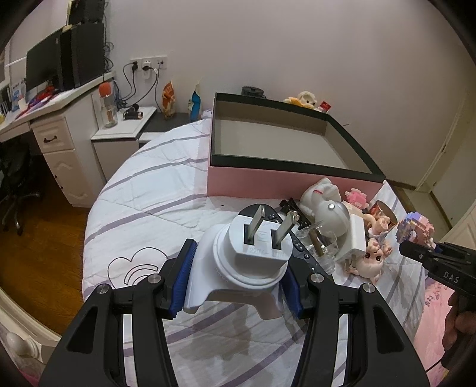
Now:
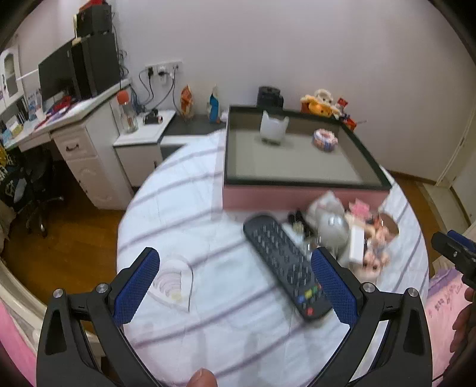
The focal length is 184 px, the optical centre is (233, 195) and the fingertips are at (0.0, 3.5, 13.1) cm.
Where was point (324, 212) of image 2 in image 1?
[321, 198]
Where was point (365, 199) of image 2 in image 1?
[360, 189]
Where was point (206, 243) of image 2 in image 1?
[188, 232]
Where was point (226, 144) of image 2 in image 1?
[212, 126]
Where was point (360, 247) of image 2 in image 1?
[362, 236]
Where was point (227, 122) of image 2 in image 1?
[213, 109]
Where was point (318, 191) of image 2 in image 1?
[313, 178]
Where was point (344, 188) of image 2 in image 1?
[339, 177]
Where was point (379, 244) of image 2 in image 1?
[382, 231]
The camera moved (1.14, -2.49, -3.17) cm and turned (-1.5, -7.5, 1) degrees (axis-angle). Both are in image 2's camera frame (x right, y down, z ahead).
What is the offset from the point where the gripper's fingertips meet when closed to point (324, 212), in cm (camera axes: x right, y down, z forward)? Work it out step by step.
Match in image 1: (321, 198)
Lens distortion: small
Corrected for the turn = (321, 198) rotated by (1.5, 7.5, -1) degrees = (353, 191)
Disparity in x = 353 - 324 = 29 px
Pixels from centre = 353 - 233 = 120 px
Depth = (focal length × move right - pixels from centre × move ahead) / disparity = (184 × 1.14 - 120 × (-3.17)) / 29 = (209.76 - (-380.4)) / 29 = 590.16 / 29 = 20.4 cm
Right of the camera ≈ 11.2 cm
Down from the camera ≈ 2.0 cm
From the fingertips = (right, down, depth) - fingertips = (11.2, 2.0, 20.4) - (0.0, 3.5, 13.1) = (11.2, -1.5, 7.3) cm
Between the fingers? no
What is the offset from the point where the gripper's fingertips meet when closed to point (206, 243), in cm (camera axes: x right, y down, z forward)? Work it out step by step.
Match in image 1: (188, 232)
Lens distortion: small
Corrected for the turn = (188, 232) rotated by (1.5, 7.5, -1) degrees = (214, 227)
Disparity in y = 227 - 243 = -16 px
Pixels from centre = 227 - 195 = 32 px
Depth = (focal length × move down - pixels from centre × move ahead) / disparity = (184 × (-2.49) - 32 × (-3.17)) / (-16) = (-458.16 - (-101.44)) / (-16) = -356.72 / (-16) = 22.3 cm
Right of the camera ≈ -3.4 cm
Down from the camera ≈ 6.0 cm
From the fingertips = (right, down, depth) - fingertips = (-3.4, 6.0, 22.3) - (0.0, 3.5, 13.1) = (-3.4, 2.5, 9.2) cm
Between the fingers? no
